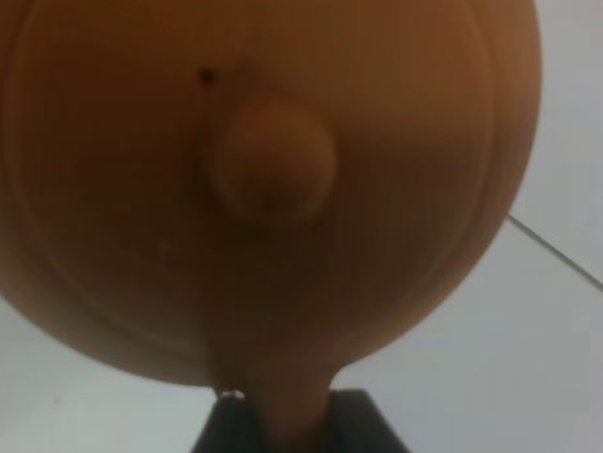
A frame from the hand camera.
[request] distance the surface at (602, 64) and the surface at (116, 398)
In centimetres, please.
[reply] The surface at (602, 64) and the surface at (116, 398) sit about 31.6 cm from each other.
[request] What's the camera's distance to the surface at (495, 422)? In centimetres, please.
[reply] The camera sees the surface at (495, 422) at a depth of 52.9 cm.
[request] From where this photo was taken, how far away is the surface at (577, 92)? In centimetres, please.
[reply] In this image, the depth of the surface at (577, 92) is roughly 43.6 cm.
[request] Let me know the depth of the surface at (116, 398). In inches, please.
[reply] The range from the camera to the surface at (116, 398) is 17.5 in.
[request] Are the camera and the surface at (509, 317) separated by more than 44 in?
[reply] No.
